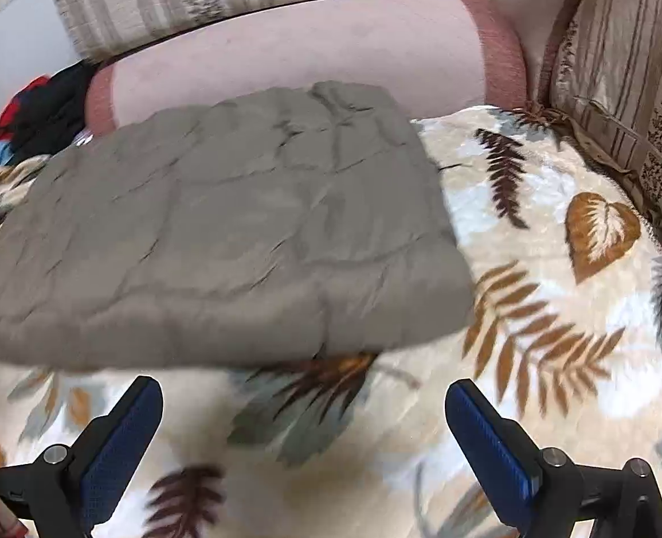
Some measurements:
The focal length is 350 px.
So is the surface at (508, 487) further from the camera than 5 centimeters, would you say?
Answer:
yes
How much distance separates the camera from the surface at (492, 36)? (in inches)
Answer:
approx. 17.7 inches
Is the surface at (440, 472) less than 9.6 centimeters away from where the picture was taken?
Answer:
no
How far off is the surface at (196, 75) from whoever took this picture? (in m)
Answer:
approx. 0.470 meters
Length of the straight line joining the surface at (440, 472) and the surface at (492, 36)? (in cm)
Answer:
approx. 61.2 centimeters
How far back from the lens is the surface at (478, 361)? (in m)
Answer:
approx. 0.247 meters
